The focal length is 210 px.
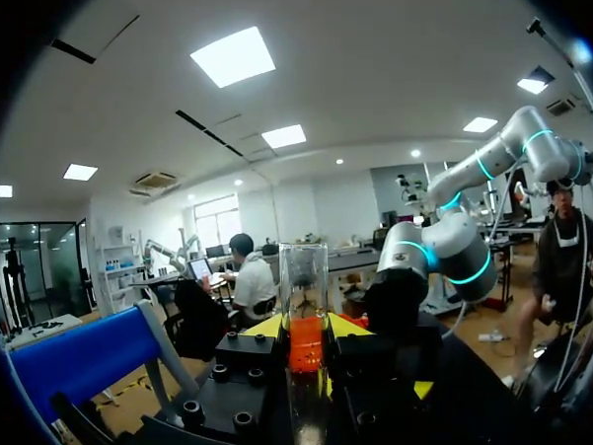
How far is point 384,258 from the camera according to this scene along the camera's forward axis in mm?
341

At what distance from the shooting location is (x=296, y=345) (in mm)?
79

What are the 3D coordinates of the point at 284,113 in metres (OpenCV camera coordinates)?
(-0.163, -1.414, 2.465)

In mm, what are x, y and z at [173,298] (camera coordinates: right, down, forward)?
(-796, 469, 1111)

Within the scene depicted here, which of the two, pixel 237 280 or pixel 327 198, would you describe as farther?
pixel 327 198

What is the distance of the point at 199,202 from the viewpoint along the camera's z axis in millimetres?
5664

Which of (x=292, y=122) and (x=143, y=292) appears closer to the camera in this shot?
(x=292, y=122)

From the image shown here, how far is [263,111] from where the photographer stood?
2316mm

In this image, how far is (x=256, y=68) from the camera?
4.933 feet

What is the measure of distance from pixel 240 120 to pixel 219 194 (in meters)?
3.209

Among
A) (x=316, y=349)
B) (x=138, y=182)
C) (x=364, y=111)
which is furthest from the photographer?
(x=138, y=182)

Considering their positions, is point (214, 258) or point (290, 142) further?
point (214, 258)

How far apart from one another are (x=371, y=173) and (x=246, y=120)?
147.08 inches

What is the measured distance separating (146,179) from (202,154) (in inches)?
53.79

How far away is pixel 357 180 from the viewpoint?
5169mm

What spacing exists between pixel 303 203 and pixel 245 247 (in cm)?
360.4

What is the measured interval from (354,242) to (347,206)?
1.638 meters

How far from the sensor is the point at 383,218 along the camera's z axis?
197.12 inches

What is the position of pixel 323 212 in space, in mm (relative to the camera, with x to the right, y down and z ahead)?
(666, -248, 5226)

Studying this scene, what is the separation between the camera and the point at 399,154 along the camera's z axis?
13.656 ft

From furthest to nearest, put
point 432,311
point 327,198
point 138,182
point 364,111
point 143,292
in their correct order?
point 327,198, point 143,292, point 138,182, point 364,111, point 432,311

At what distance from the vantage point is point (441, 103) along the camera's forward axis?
2.119 m

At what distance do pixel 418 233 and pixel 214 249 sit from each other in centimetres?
586.1
